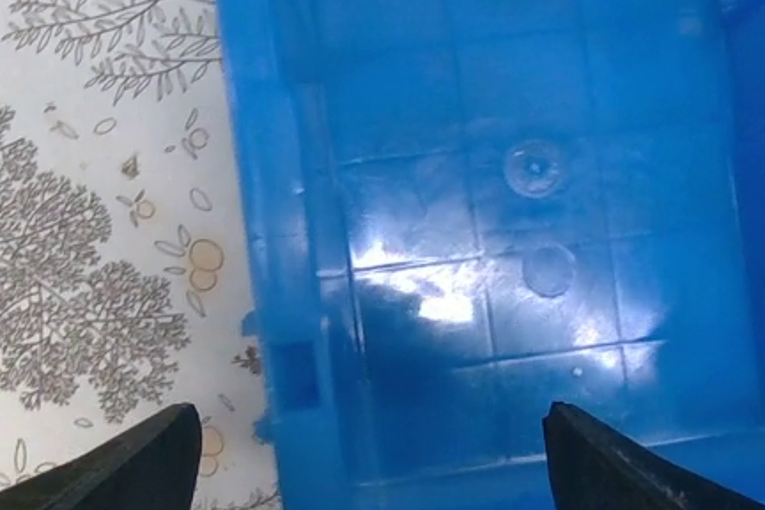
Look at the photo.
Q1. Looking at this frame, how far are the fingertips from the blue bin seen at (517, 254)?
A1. It measures 0.097 meters.

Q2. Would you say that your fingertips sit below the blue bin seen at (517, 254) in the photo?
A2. Yes.

